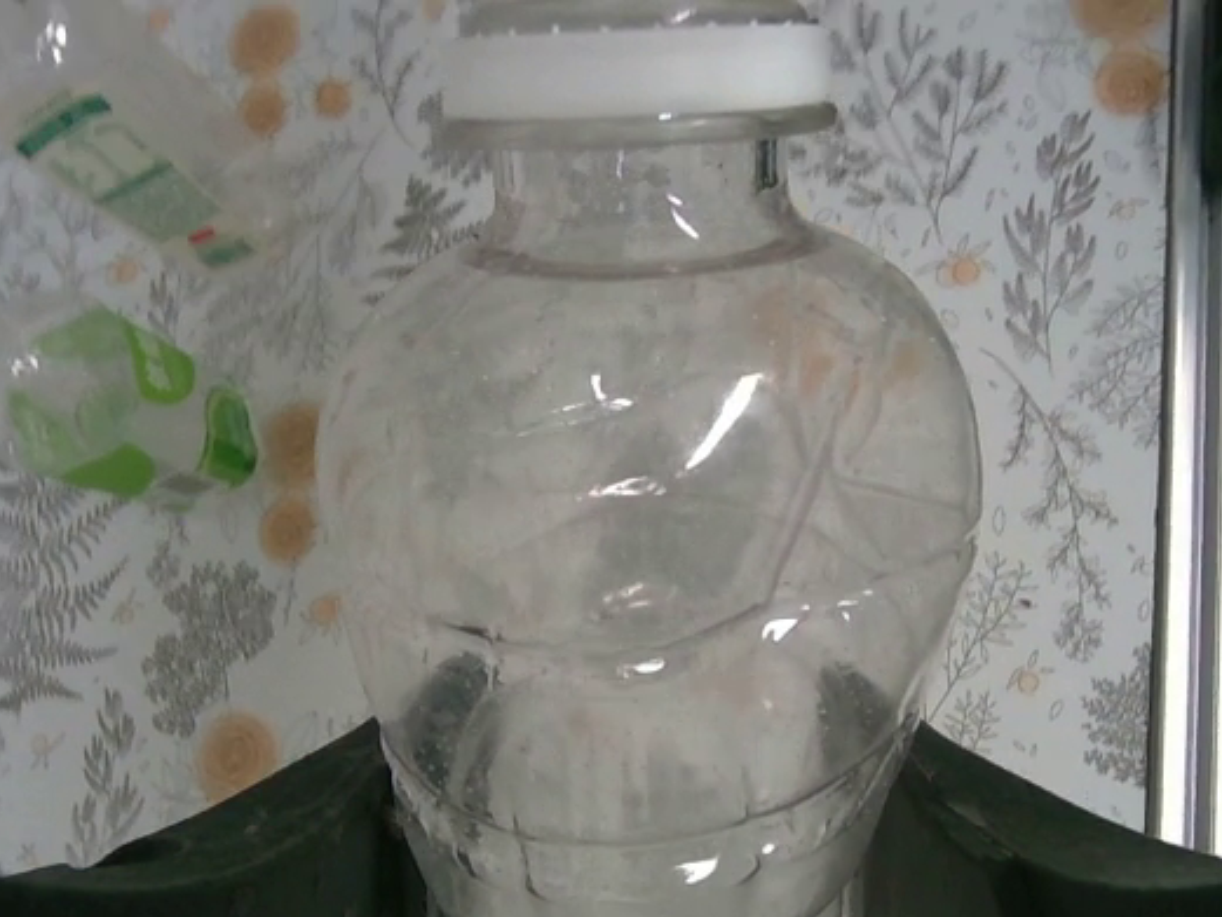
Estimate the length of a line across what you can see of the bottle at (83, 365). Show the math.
True size: about 6.4 cm
Endpoints: (56, 476), (98, 305)
Apparent size = sqrt((98 - 56)^2 + (476 - 305)^2) = 176 px
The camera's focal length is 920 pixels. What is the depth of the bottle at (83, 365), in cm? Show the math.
Depth = focal length * true size / apparent size = 920 * 6.4 / 176 = 33.5 cm
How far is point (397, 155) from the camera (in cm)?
44.1
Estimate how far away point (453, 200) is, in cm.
43.2
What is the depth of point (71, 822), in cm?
42.4
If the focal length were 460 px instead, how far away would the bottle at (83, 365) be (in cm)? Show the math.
Depth = focal length * true size / apparent size = 460 * 6.4 / 176 = 16.7 cm
